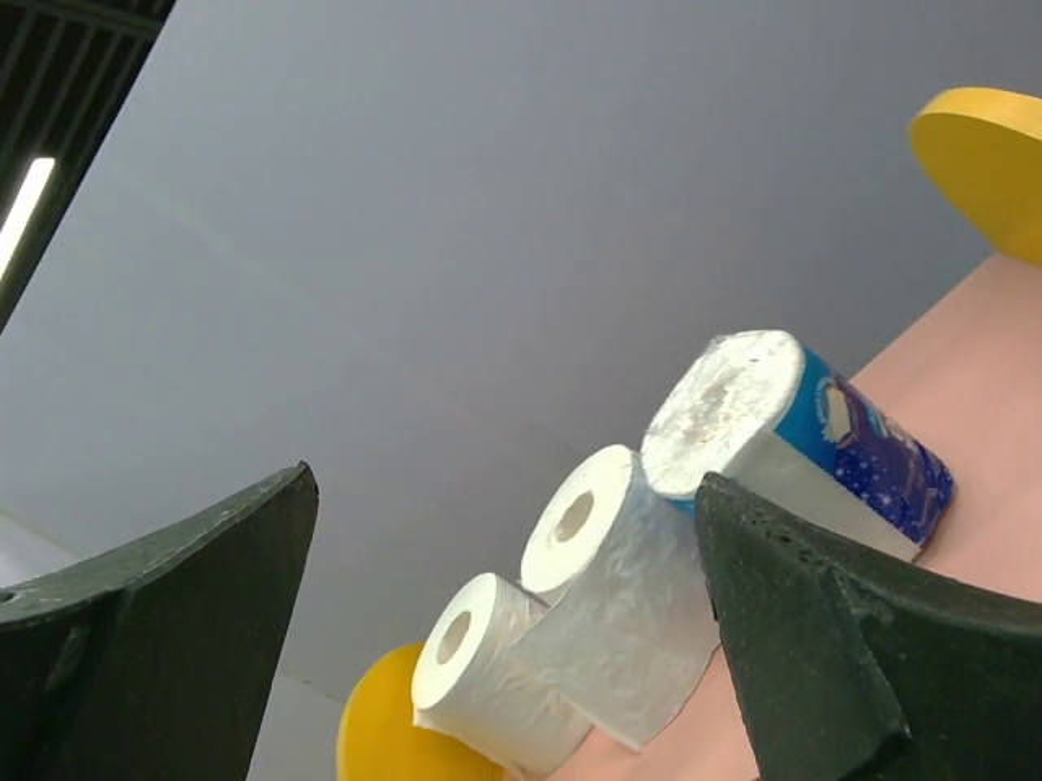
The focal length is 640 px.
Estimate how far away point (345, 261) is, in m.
0.577
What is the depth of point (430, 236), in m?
0.570
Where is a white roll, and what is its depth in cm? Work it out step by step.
Pixel: (624, 641)
Edges: (537, 525), (706, 663)
Span in the image = sqrt((706 - 537)^2 + (663 - 525)^2) = 218 px
Physical span: about 13.2 cm
Depth = focal length * physical span / span in the image = 640 * 13.2 / 218 = 38.8 cm
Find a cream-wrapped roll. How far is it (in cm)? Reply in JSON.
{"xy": [761, 414], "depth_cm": 26.9}
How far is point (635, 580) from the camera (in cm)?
35.7
